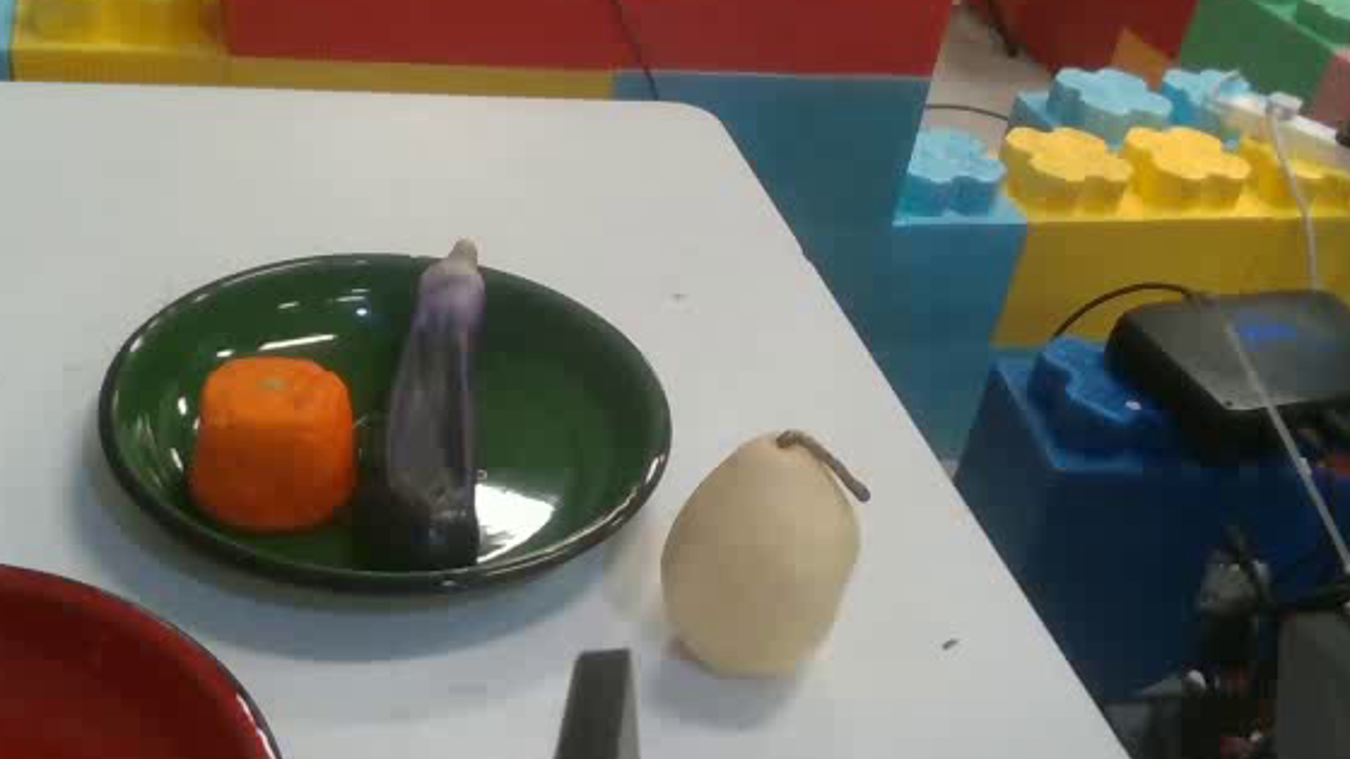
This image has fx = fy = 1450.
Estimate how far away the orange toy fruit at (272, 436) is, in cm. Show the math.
Actual span ≈ 6.8 cm
Edge pixels: (272, 357), (272, 531)
Span in pixels = 531 − 357 = 174 px
Depth = focal length × actual span / span in pixels = 1450 × 6.8 / 174 = 56.7 cm
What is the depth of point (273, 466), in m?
0.55
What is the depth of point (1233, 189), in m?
1.55
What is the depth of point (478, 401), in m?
0.65
